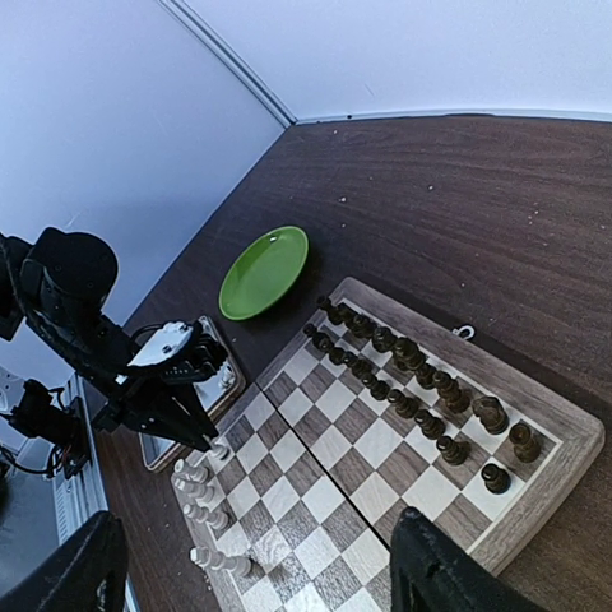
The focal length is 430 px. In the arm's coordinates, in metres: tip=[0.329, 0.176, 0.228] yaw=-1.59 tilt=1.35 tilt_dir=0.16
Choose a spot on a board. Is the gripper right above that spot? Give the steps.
Board: at (320, 477)
Spot straight below the gripper: (476, 598)
Error right in the picture ≈ -0.087 m
Error up in the picture ≈ 0.118 m
Picture right, in the arm's axes = (cos(yaw), sin(yaw)) = (cos(-1.59), sin(-1.59)) = (-0.019, -1.000)
Picture up, in the arm's axes = (-sin(yaw), cos(yaw)) = (1.000, -0.019)
Move = error right × picture right + error up × picture up = -0.087 × (-0.019, -1.000) + 0.118 × (1.000, -0.019) = (0.120, 0.085) m
New position = tip + move = (0.329, 0.176) + (0.120, 0.085) = (0.449, 0.261) m
Length of the move = √(0.120² + 0.085²) = 0.147 m
Lined up (within 0.02 m)? 0.147 ≥ 0.02, so no
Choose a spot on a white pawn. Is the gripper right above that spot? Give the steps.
White pawn: at (218, 519)
Spot straight below the gripper: (476, 598)
Error right in the picture ≈ -0.190 m
Error up in the picture ≈ 0.109 m
Picture right, in the arm's axes = (cos(yaw), sin(yaw)) = (cos(-1.59), sin(-1.59)) = (-0.019, -1.000)
Picture up, in the arm's axes = (-sin(yaw), cos(yaw)) = (1.000, -0.019)
Move = error right × picture right + error up × picture up = -0.190 × (-0.019, -1.000) + 0.109 × (1.000, -0.019) = (0.113, 0.188) m
New position = tip + move = (0.329, 0.176) + (0.113, 0.188) = (0.442, 0.364) m
Length of the move = √(0.113² + 0.188²) = 0.219 m
Lined up (within 0.02 m)? 0.219 ≥ 0.02, so no
